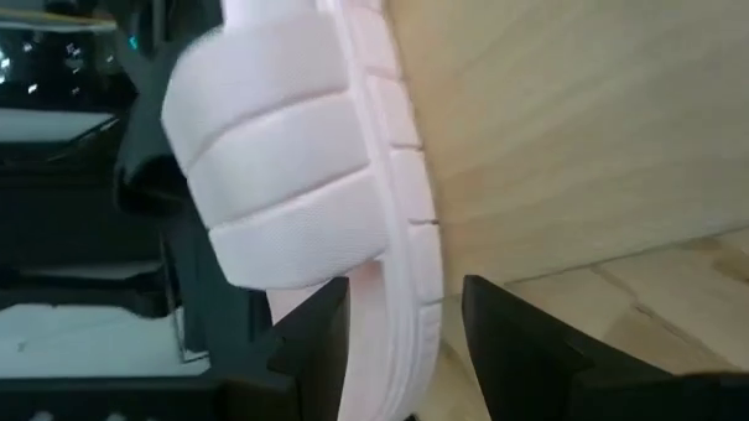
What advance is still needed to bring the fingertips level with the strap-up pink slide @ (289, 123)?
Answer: 2.1 cm.
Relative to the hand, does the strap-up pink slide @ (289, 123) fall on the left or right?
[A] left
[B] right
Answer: A
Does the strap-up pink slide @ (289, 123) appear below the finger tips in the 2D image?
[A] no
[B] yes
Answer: A
